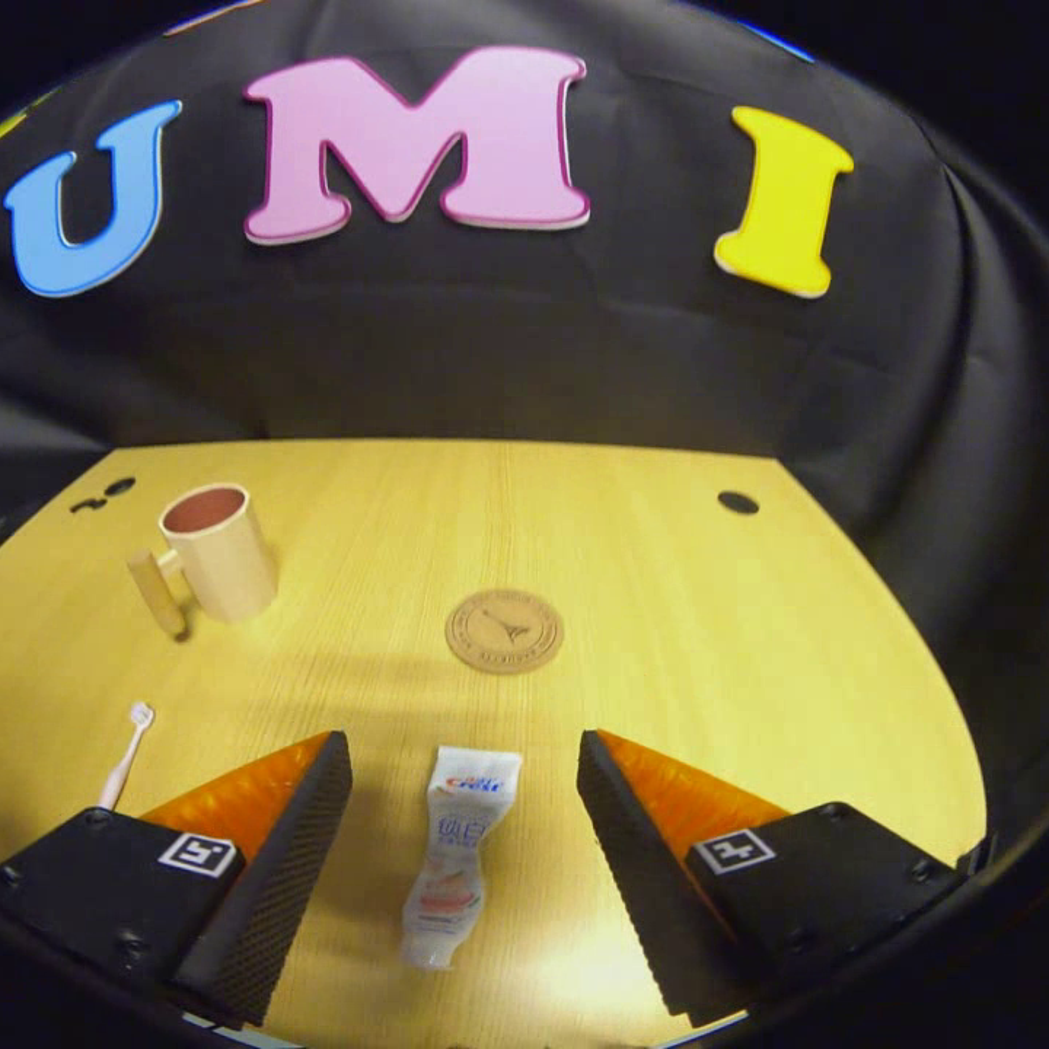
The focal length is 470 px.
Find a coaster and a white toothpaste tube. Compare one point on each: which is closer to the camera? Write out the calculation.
Coaster: at (504, 631), depth: about 35.1 cm
White toothpaste tube: at (455, 855), depth: about 20.2 cm
Compare the depths: 20.2 < 35.1
Answer: white toothpaste tube
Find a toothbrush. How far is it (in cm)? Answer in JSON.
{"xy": [114, 786], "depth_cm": 20.7}
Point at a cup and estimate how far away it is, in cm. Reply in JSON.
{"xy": [219, 552], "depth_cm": 32.0}
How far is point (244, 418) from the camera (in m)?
0.607
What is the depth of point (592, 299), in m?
0.453
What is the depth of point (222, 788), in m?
0.096
